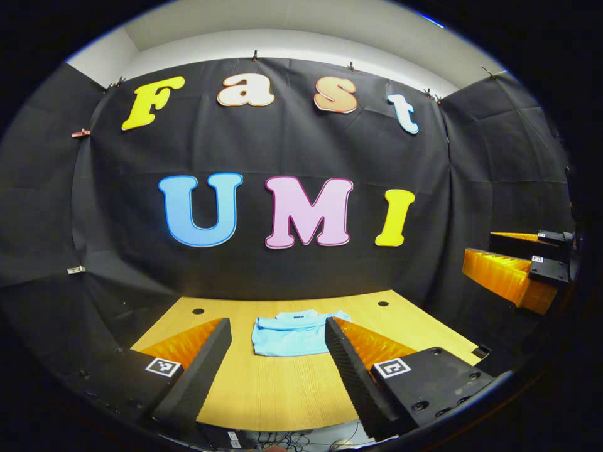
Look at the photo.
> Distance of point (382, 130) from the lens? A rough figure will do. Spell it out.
seventy-eight centimetres
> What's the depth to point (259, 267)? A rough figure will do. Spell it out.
eighty-three centimetres
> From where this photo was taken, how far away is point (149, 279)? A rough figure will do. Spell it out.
seventy-three centimetres
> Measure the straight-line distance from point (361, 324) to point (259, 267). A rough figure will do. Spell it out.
fifty-one centimetres
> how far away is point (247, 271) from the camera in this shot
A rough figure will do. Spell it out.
eighty-two centimetres
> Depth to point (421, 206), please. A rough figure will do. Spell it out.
ninety centimetres
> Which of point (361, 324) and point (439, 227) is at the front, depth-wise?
point (361, 324)
